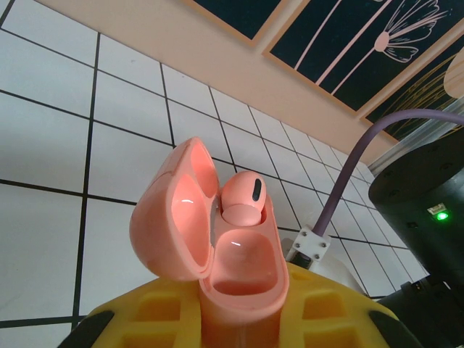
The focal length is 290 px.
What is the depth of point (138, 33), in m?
0.441
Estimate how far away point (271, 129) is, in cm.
59.6
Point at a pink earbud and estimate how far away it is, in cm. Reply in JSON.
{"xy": [243, 192], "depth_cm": 9.1}
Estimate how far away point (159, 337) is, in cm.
5.9
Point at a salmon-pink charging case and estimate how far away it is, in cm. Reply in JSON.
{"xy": [176, 221], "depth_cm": 6.5}
